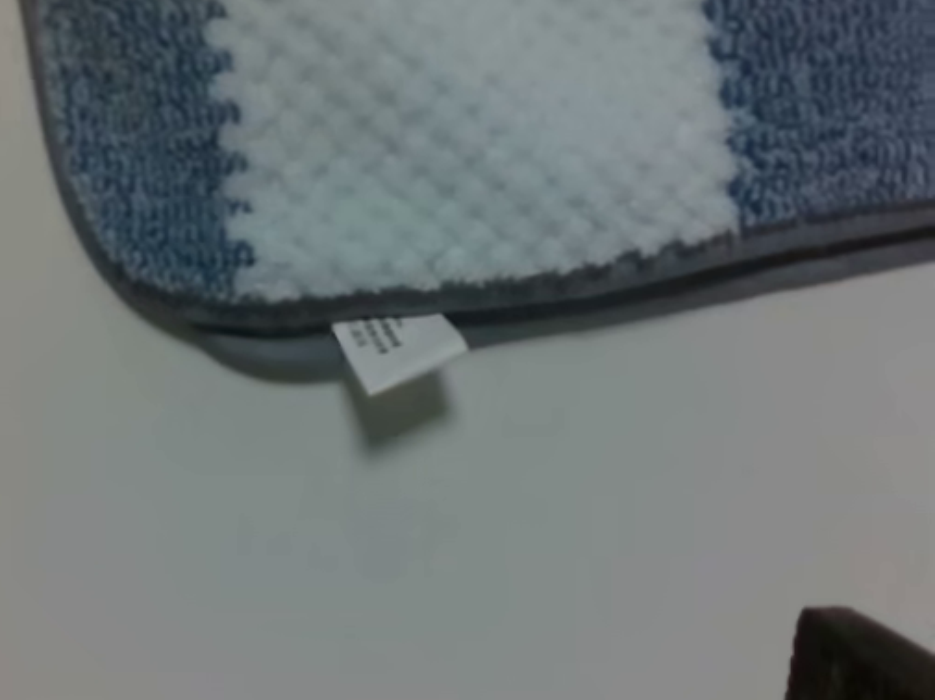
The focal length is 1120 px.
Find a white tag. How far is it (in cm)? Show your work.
Location: (398, 350)
Edges: (348, 362), (446, 320)
Size in pixels = √((446 - 348)² + (362 - 320)²) = 107 px
Actual size ≈ 2.0 cm
Depth = focal length · actual size / size in pixels = 1120 · 2.0 / 107 = 20.9 cm
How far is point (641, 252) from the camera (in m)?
0.208
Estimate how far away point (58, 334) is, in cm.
21.4
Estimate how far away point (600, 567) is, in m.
0.227
